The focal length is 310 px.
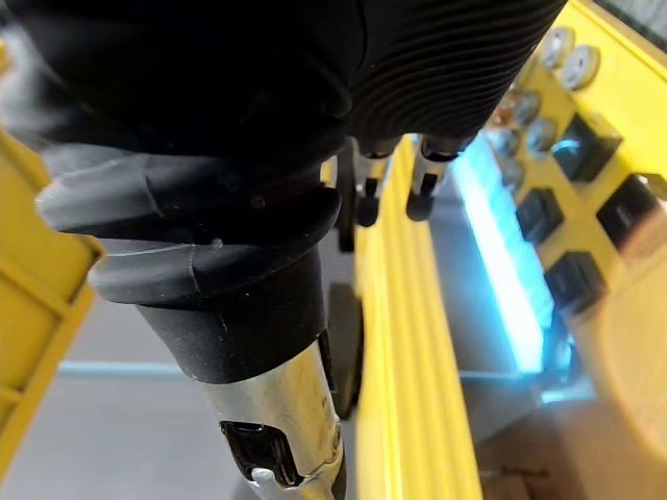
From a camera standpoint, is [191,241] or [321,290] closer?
[191,241]

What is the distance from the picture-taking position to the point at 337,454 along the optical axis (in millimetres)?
116

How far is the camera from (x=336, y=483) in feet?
0.405

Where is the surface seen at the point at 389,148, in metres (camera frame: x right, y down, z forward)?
(0.028, -0.050, 0.138)

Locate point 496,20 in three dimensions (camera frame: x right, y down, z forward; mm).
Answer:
(37, -52, 68)

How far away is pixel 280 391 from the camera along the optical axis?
0.288ft

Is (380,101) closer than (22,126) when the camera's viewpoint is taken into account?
No

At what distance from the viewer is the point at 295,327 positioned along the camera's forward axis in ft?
0.270

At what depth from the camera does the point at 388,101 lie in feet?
0.302

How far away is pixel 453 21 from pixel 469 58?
0.56 inches

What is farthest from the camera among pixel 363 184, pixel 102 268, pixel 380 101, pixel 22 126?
pixel 363 184

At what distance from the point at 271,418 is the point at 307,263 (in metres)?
0.048

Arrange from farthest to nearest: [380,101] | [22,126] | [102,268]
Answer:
[380,101] > [102,268] > [22,126]

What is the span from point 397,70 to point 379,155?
69 mm

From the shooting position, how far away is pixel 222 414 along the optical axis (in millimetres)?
90

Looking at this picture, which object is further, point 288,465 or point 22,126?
point 288,465

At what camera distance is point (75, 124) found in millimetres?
45

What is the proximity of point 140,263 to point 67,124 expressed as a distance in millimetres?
28

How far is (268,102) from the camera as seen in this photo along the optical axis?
0.056m

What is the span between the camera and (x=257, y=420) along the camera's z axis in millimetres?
91

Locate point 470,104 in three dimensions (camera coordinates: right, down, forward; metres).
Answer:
(0.042, -0.046, 0.092)

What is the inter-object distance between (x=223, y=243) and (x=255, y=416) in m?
0.055
